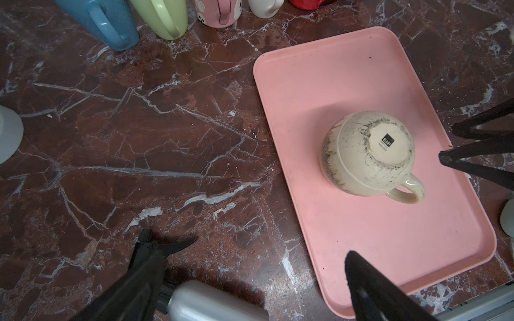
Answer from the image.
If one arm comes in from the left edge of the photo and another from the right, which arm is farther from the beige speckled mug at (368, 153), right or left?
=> Left.
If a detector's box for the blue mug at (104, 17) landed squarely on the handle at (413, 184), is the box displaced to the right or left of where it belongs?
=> Right.
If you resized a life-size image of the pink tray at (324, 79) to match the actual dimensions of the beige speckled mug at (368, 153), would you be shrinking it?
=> Yes.
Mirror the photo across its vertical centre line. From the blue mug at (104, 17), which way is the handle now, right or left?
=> Left.
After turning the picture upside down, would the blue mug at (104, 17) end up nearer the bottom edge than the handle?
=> Yes.
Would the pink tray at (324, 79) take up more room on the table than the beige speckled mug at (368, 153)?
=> Yes.
